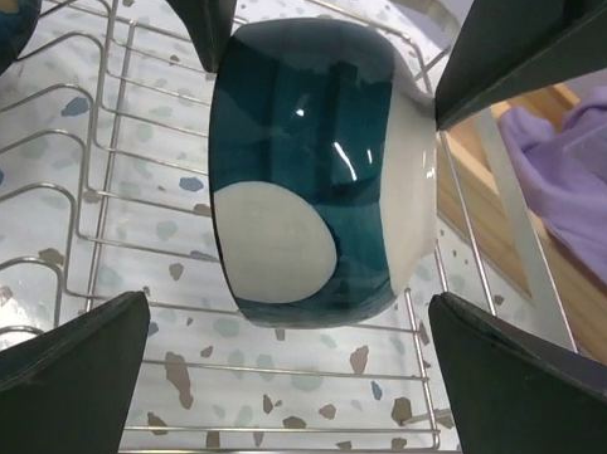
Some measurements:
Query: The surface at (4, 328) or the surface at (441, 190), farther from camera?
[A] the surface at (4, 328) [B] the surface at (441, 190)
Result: [B] the surface at (441, 190)
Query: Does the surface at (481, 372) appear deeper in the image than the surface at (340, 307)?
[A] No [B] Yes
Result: [A] No
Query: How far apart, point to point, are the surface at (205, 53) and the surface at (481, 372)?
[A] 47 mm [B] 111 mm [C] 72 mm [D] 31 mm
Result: [B] 111 mm
